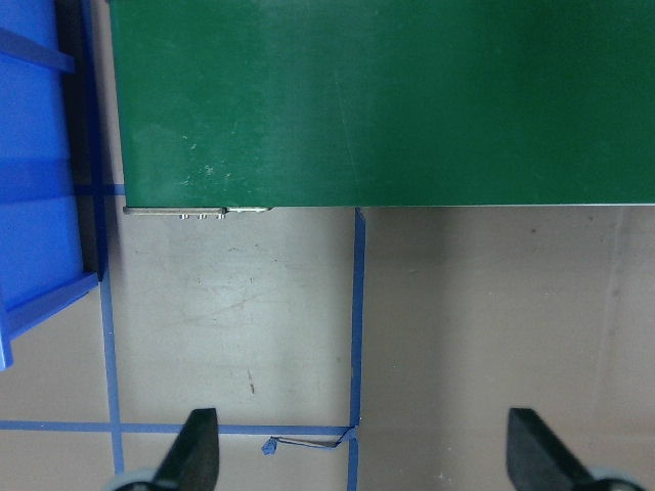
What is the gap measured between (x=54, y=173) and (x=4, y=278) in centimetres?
10.7

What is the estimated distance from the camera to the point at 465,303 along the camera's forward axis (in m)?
0.451

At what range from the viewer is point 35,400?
0.469 m

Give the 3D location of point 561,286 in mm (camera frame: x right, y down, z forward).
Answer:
(218, 37, 447)

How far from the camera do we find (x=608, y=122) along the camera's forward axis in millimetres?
352

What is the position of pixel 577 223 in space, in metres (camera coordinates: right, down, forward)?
(0.227, -0.022, 0.436)

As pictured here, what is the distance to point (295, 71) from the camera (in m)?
0.345

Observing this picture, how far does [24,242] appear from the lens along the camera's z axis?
35.0 centimetres

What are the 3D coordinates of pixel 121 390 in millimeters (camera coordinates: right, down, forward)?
(-206, 141, 467)

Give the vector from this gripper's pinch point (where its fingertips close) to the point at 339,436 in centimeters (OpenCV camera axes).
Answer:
(-0.3, 13.2, 31.6)

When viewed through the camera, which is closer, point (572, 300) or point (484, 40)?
point (484, 40)

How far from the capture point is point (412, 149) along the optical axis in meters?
0.355

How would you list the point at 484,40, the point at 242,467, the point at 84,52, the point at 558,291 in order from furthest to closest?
the point at 242,467 → the point at 558,291 → the point at 84,52 → the point at 484,40

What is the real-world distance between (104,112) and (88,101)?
0.63 inches

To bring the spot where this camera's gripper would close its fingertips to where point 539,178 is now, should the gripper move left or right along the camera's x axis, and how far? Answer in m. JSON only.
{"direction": "right", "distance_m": 0.146}

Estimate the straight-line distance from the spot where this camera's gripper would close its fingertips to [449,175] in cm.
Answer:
24.1

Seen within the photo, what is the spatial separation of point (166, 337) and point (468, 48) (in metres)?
0.363

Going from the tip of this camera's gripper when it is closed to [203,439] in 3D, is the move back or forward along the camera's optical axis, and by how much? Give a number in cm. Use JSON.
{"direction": "back", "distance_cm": 3.1}

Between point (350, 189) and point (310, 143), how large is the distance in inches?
1.79

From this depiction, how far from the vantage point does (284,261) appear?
44.3cm

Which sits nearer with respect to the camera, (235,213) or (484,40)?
(484,40)

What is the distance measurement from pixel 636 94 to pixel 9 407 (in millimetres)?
621

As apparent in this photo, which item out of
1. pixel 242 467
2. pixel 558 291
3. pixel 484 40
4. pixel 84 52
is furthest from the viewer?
pixel 242 467

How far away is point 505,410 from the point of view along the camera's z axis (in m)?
0.472

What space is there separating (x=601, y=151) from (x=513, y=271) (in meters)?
0.133

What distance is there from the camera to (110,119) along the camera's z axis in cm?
41.7

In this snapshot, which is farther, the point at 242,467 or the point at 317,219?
the point at 242,467
